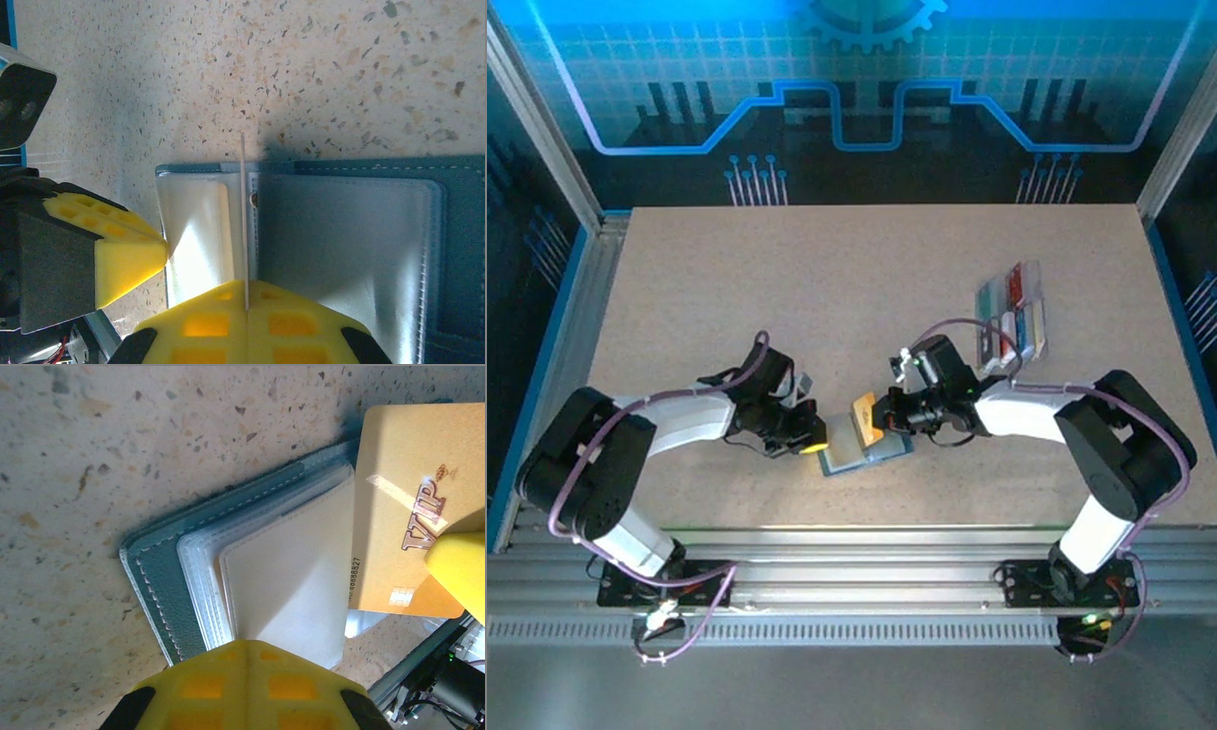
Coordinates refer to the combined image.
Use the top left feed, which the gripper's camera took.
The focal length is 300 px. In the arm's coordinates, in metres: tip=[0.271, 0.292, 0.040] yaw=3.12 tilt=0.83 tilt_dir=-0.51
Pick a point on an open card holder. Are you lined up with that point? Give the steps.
Open card holder: at (356, 227)
Going straight down, the gripper lands at: (294, 271)
Offset right in the image ≈ 0.024 m
Offset up in the image ≈ 0.021 m
Image right, in the arm's axes = (cos(yaw), sin(yaw)) = (cos(3.12), sin(3.12)) = (-1.000, 0.022)
Image up, in the arm's axes = (-sin(yaw), cos(yaw)) = (-0.022, -1.000)
Move = offset right · image right + offset up · image up = 0.024 · (-1.000, 0.022) + 0.021 · (-0.022, -1.000) = (-0.024, -0.020) m
Target = tip + move = (0.271, 0.292) + (-0.024, -0.020) = (0.247, 0.272) m
Distance to move = √((-0.024)² + (-0.020)²) = 0.031 m
Lined up (within 0.02 m)? 0.031 ≥ 0.02, so no
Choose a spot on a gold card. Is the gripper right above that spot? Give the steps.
Gold card: at (225, 227)
Going straight down, the gripper lands at: (294, 271)
Offset right in the image ≈ -0.033 m
Offset up in the image ≈ 0.012 m
Image right, in the arm's axes = (cos(yaw), sin(yaw)) = (cos(3.12), sin(3.12)) = (-1.000, 0.022)
Image up, in the arm's axes = (-sin(yaw), cos(yaw)) = (-0.022, -1.000)
Move = offset right · image right + offset up · image up = -0.033 · (-1.000, 0.022) + 0.012 · (-0.022, -1.000) = (0.033, -0.013) m
Target = tip + move = (0.271, 0.292) + (0.033, -0.013) = (0.304, 0.279) m
Distance to move = √(0.033² + (-0.013)²) = 0.035 m
Lined up (within 0.02 m)? 0.035 ≥ 0.02, so no
